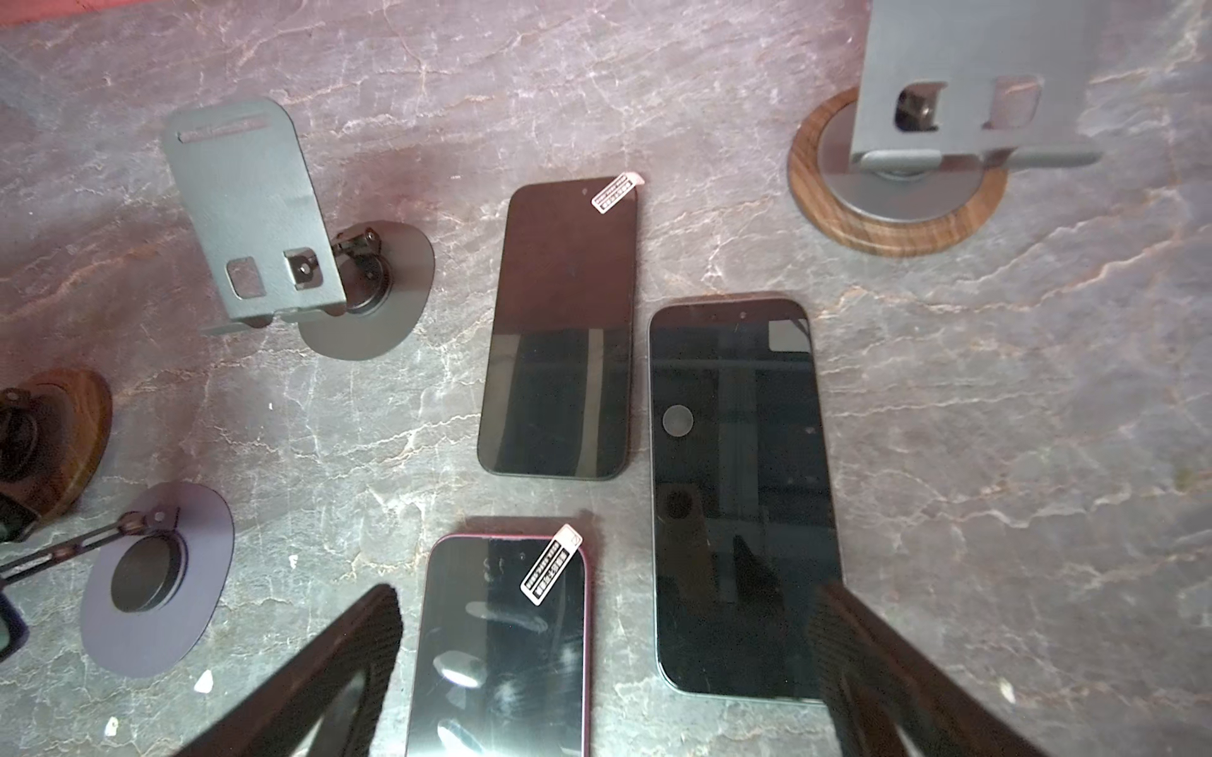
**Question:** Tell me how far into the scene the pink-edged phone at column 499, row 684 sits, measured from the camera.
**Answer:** about 16.6 cm

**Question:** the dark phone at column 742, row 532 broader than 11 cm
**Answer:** no

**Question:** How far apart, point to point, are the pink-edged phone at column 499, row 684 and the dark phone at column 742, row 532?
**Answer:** about 11.0 cm

